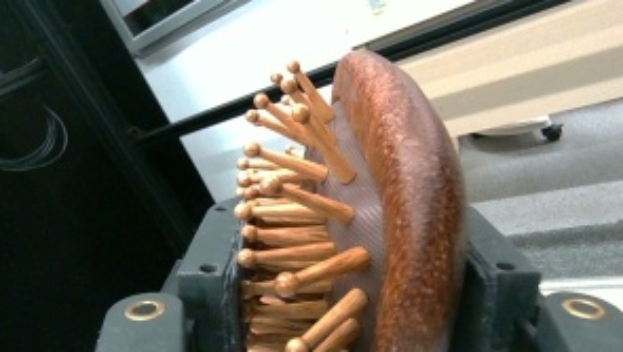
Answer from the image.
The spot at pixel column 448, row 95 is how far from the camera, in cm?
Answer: 132.4 centimeters
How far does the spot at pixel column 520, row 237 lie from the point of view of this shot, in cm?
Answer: 135.3 centimeters
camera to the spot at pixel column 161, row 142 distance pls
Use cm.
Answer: 138.5 centimeters
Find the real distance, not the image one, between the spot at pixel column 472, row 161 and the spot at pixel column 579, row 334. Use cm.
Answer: 186.8 centimeters
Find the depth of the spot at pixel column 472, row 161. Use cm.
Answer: 184.2 centimeters
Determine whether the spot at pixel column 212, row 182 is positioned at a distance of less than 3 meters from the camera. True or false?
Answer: true
